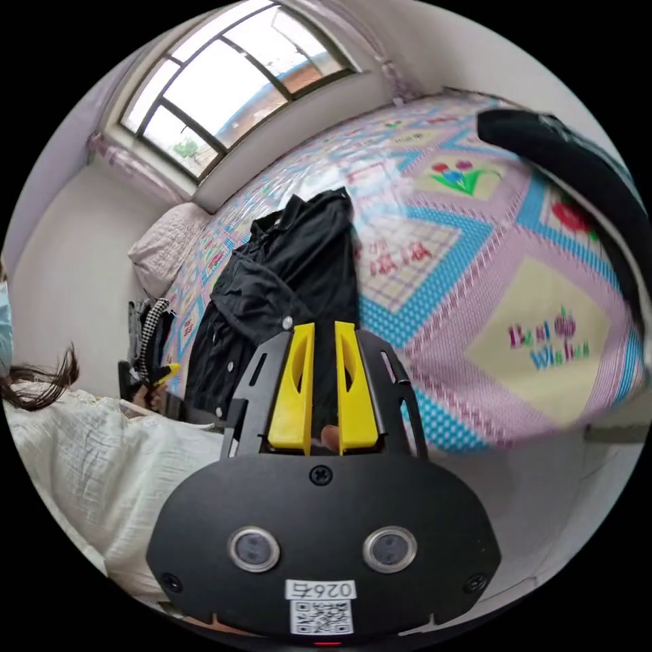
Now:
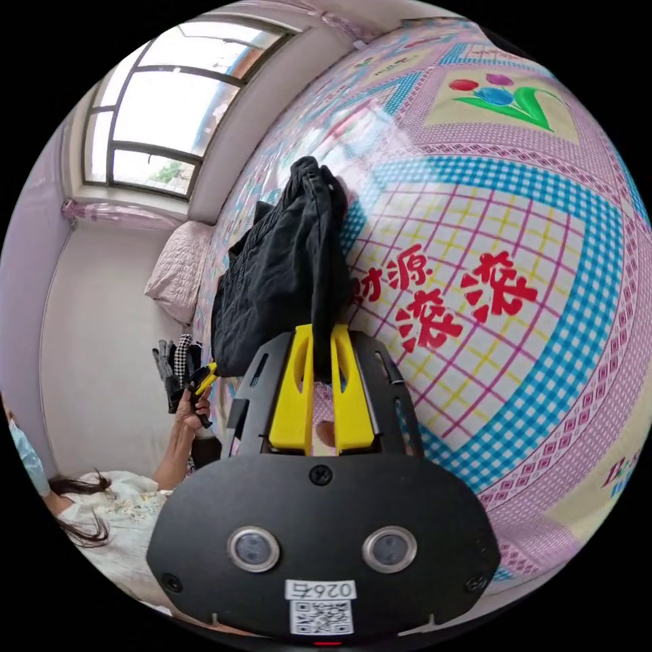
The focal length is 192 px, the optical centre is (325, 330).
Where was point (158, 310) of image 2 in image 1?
[133, 276]
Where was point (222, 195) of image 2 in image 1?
[231, 190]
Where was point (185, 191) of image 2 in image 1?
[198, 174]
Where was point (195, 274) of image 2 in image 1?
[181, 253]
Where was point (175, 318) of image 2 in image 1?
[146, 290]
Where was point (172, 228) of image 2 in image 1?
[173, 203]
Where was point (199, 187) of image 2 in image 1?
[213, 175]
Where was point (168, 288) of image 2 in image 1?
[151, 258]
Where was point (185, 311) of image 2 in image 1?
[160, 285]
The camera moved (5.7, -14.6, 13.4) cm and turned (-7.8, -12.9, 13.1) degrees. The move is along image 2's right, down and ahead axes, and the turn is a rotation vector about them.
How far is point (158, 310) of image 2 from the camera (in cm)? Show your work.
Match in image 1: (133, 276)
Lens distortion: too large to triangulate
Estimated depth ≈ 200.2 cm
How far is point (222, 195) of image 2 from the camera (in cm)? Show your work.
Match in image 1: (231, 190)
Lens distortion: too large to triangulate
Estimated depth ≈ 169.7 cm
